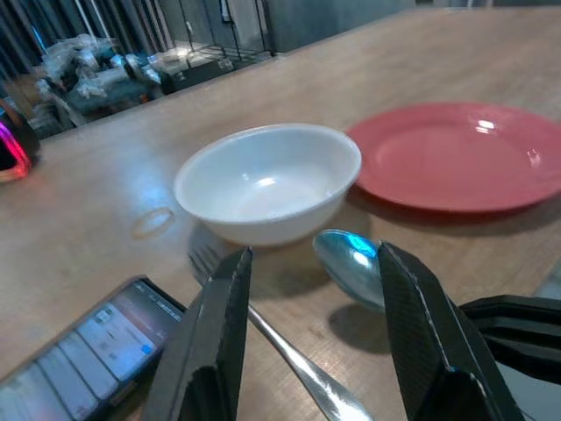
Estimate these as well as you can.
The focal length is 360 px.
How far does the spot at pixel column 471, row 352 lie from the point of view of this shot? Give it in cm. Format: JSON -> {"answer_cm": 6.7}
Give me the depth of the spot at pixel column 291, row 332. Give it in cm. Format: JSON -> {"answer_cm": 23.3}
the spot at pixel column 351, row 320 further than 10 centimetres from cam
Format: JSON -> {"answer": true}
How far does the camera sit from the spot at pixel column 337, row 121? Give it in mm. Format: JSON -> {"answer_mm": 472}
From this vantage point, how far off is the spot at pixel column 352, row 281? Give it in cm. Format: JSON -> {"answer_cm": 20.9}
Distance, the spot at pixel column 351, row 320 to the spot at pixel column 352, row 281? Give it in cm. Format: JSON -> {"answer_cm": 3.9}
